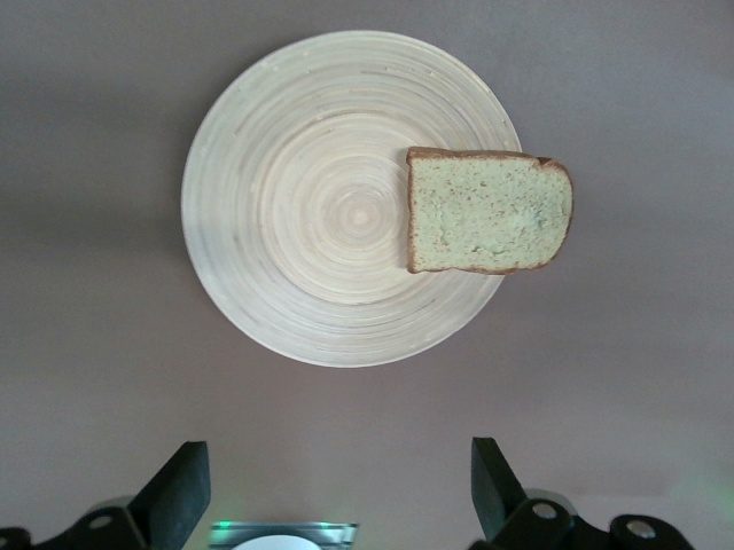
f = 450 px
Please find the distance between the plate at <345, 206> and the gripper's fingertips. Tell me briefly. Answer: The plate at <345, 206> lies roughly 10.9in from the fingertips.
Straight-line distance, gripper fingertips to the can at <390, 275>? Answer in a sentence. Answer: This image doesn't seem to have a can in it.
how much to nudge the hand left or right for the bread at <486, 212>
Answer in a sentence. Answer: The off-center distance of the bread at <486, 212> from the gripper centerline is 4.4in to the right.
